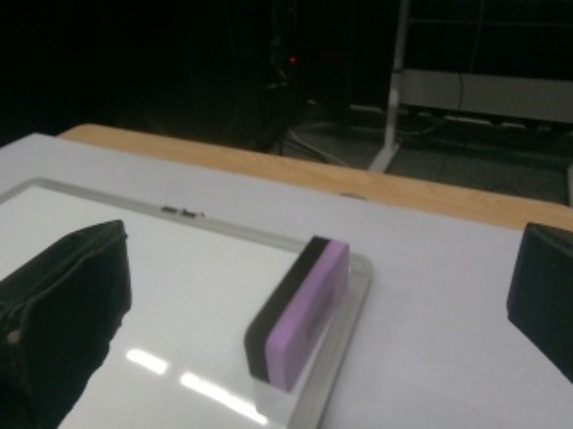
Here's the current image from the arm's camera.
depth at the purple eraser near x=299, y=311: 0.24 metres.
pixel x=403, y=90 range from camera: 1.67 metres.
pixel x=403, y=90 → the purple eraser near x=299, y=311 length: 1.63 metres.
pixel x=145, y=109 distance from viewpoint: 1.60 metres.
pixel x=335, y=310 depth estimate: 0.31 metres.
